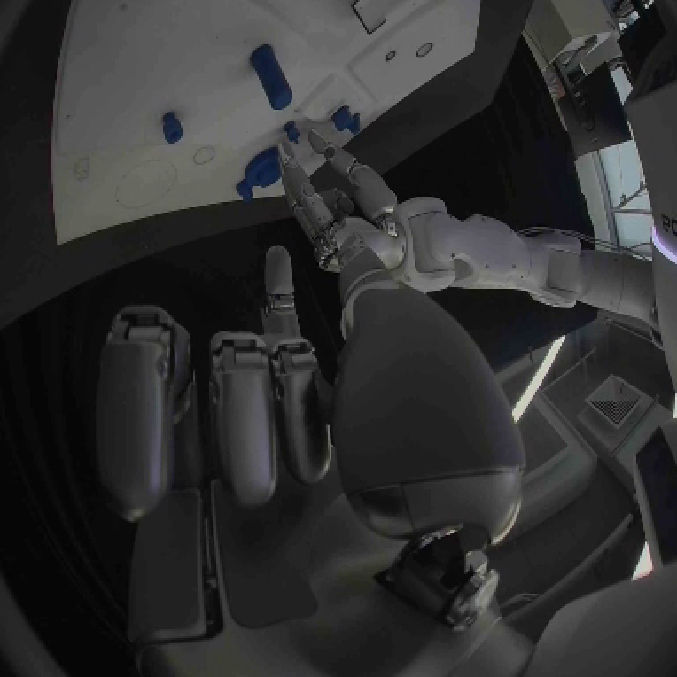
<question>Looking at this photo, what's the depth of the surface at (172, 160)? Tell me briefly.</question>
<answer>15.7 cm or so.</answer>
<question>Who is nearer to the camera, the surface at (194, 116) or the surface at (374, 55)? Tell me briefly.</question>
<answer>Looks like the surface at (194, 116).</answer>
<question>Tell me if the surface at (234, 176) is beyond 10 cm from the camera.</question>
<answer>yep</answer>
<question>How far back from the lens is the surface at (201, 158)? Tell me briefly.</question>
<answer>About 18.1 cm from the camera.</answer>
